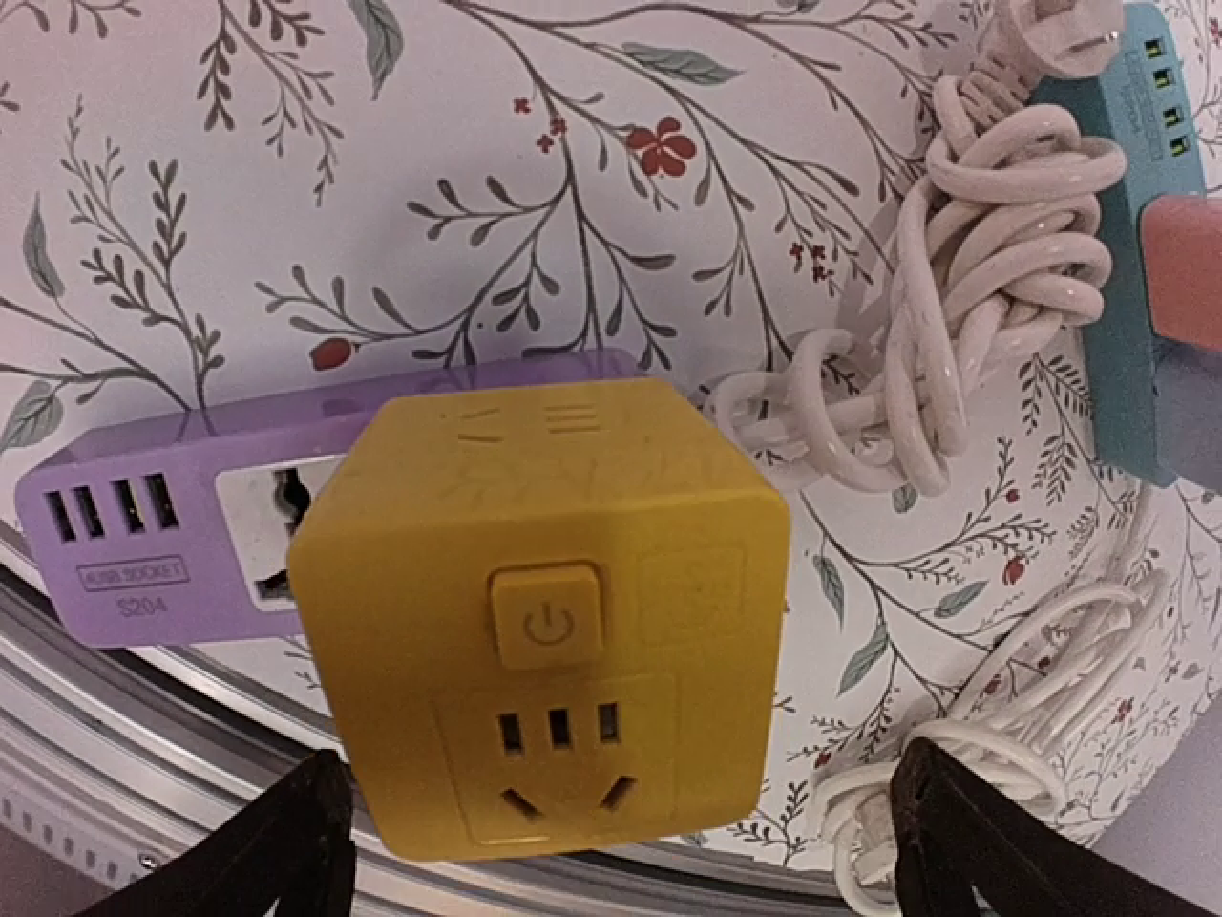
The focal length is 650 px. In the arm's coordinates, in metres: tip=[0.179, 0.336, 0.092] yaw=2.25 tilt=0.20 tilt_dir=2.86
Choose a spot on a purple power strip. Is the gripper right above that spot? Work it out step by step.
Purple power strip: pixel (134, 539)
Going straight down, the gripper lands at: (621, 791)
Error right in the image ≈ -0.100 m
Error up in the image ≈ 0.027 m
Image right, in the arm's axes = (cos(yaw), sin(yaw)) = (cos(2.25), sin(2.25)) = (-0.628, 0.778)
Image up, in the arm's axes = (-sin(yaw), cos(yaw)) = (-0.778, -0.628)
Move = error right × image right + error up × image up = -0.100 × (-0.628, 0.778) + 0.027 × (-0.778, -0.628) = (0.042, -0.095) m
Target = tip + move = (0.179, 0.336) + (0.042, -0.095) = (0.221, 0.241) m
Distance to move = √(0.042² + (-0.095)²) = 0.104 m
Lined up (within 0.02 m)? 0.104 ≥ 0.02, so no
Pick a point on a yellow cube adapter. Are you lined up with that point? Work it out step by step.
Yellow cube adapter: pixel (537, 574)
Going straight down, the gripper lands at: (621, 791)
Error right in the image ≈ -0.010 m
Error up in the image ≈ 0.045 m
Image right, in the arm's axes = (cos(yaw), sin(yaw)) = (cos(2.25), sin(2.25)) = (-0.628, 0.778)
Image up, in the arm's axes = (-sin(yaw), cos(yaw)) = (-0.778, -0.628)
Move = error right × image right + error up × image up = -0.010 × (-0.628, 0.778) + 0.045 × (-0.778, -0.628) = (-0.029, -0.036) m
Target = tip + move = (0.179, 0.336) + (-0.029, -0.036) = (0.150, 0.300) m
Distance to move = √((-0.029)² + (-0.036)²) = 0.046 m
Lined up (within 0.02 m)? 0.046 ≥ 0.02, so no
